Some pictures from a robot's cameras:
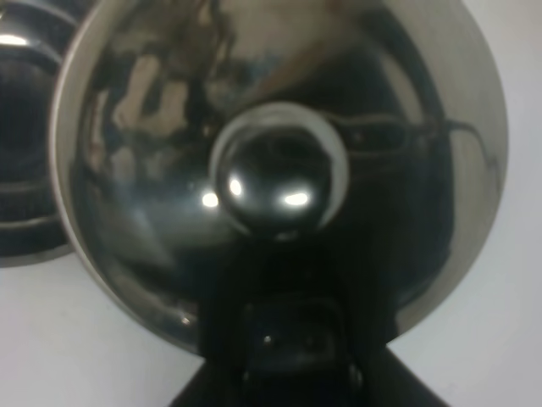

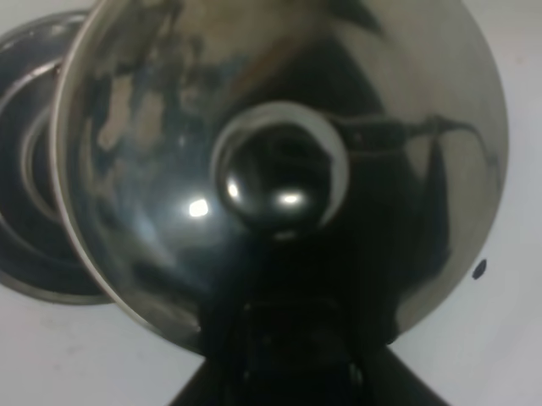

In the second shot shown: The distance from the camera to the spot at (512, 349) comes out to 0.329 m.
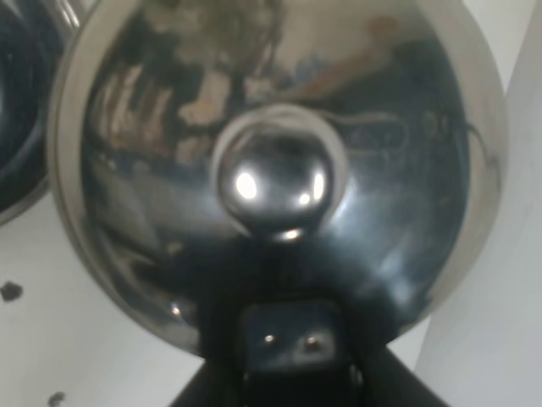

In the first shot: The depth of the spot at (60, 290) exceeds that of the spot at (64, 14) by 0.035 m.
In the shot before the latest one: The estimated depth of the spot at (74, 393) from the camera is 0.191 m.
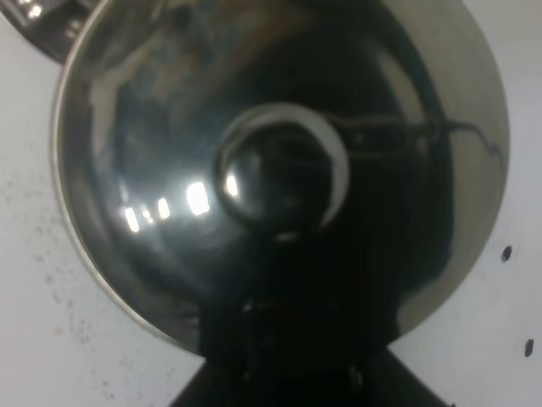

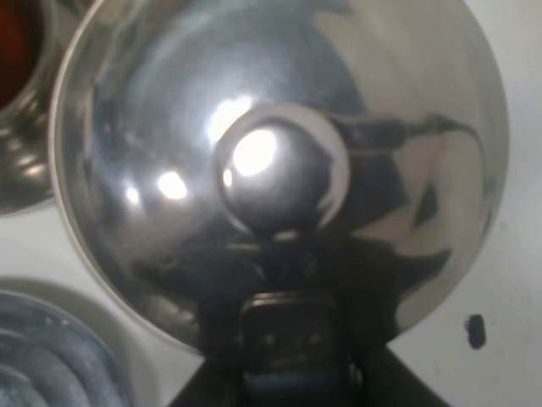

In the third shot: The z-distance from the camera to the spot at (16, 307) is 0.190 m.
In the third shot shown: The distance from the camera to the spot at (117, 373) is 0.244 m.
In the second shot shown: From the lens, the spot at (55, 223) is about 0.171 m away.
